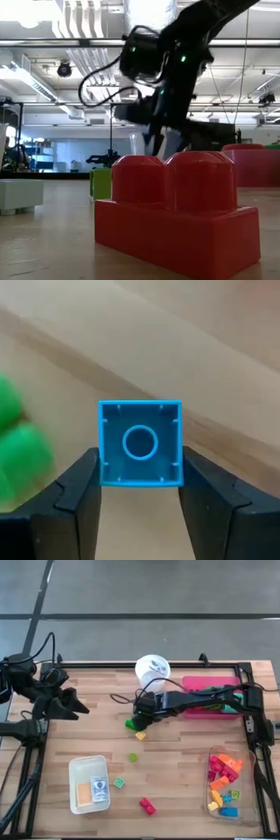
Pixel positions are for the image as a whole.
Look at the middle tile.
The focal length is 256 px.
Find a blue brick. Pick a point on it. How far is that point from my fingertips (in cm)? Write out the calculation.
Where the fingertips would meet: at (144, 462), depth ≈ 10.9 cm
Blue brick: at (140, 443), depth ≈ 9.7 cm
Forward = object depth − fingertip depth = 9.7 − 10.9 = -1.2 cm
Right of the fingertips ≈ -0.2 cm
Down from the fingertips ≈ -0.9 cm
Total distance = √(forward² + right² + down²) = √((-1.2)² + (-0.2)² + (-0.9)²) = 1.5 cm
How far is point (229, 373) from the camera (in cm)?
13.6
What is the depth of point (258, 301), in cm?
13.5
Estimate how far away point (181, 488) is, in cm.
9.3
